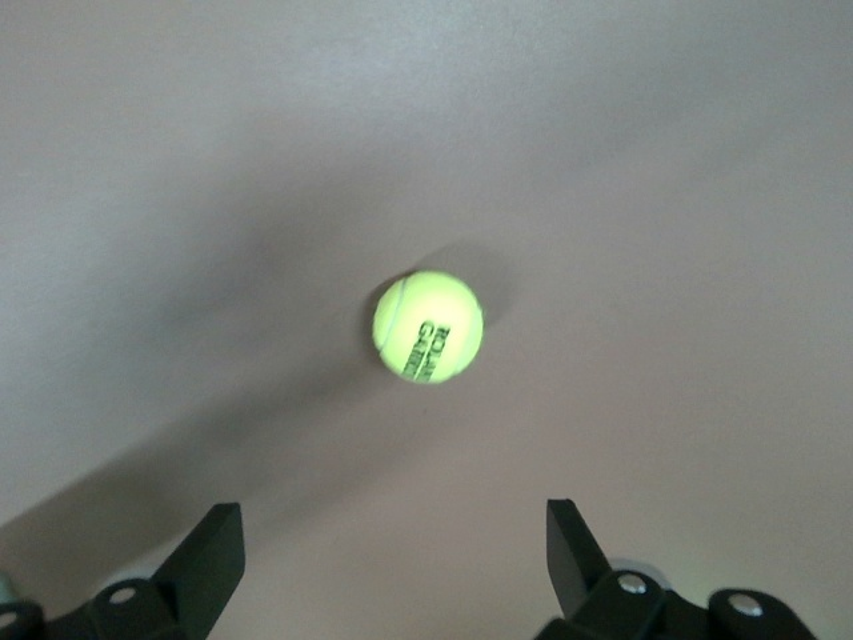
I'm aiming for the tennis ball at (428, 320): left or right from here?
Right

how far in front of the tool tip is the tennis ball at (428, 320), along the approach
About 14.0 centimeters

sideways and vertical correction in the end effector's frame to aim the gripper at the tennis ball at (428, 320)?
Right 1.1 centimeters, then up 4.5 centimeters

